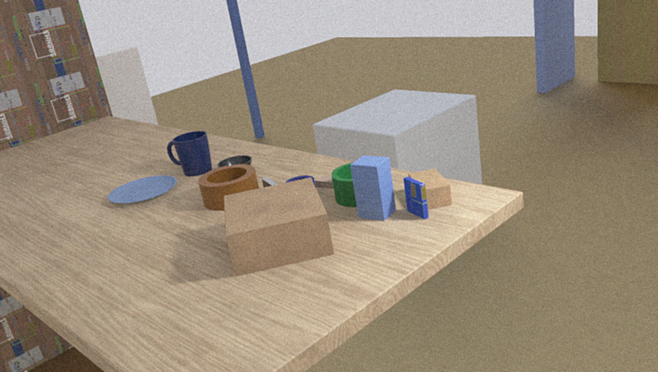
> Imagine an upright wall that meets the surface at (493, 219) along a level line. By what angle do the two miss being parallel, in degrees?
1 degree
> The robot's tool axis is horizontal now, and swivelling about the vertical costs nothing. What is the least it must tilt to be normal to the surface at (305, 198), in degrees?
90 degrees
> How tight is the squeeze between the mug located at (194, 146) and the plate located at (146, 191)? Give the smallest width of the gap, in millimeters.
30 mm
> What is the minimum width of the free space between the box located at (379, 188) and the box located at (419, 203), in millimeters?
20 mm
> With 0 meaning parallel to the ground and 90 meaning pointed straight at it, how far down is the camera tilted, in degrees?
22 degrees
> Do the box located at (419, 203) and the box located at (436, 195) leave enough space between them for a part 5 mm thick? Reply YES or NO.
YES
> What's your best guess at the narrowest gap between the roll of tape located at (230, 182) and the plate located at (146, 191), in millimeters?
98 mm
